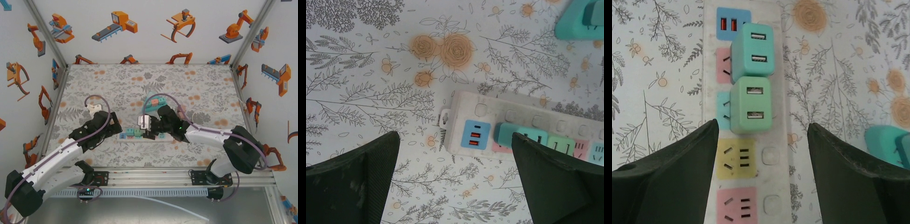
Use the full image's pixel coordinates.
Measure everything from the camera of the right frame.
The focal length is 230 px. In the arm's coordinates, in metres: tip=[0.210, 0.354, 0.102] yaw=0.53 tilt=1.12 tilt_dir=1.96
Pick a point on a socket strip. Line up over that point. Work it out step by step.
Socket strip: at (774, 160)
Spot straight below the gripper: (756, 129)
Error right in the picture ≈ 0.029 m
Error up in the picture ≈ -0.023 m
Picture right, in the arm's axes = (cos(yaw), sin(yaw)) = (cos(0.53), sin(0.53)) = (0.863, 0.506)
Picture up, in the arm's axes = (-sin(yaw), cos(yaw)) = (-0.506, 0.863)
Move = error right × picture right + error up × picture up = 0.029 × (0.863, 0.506) + (-0.023) × (-0.506, 0.863) = (0.037, -0.005) m
New position = tip + move = (0.210, 0.354) + (0.037, -0.005) = (0.247, 0.349) m
Length of the move = √(0.037² + (-0.005)²) = 0.037 m
Lined up already (within 0.02 m)? 0.037 ≥ 0.02, so no
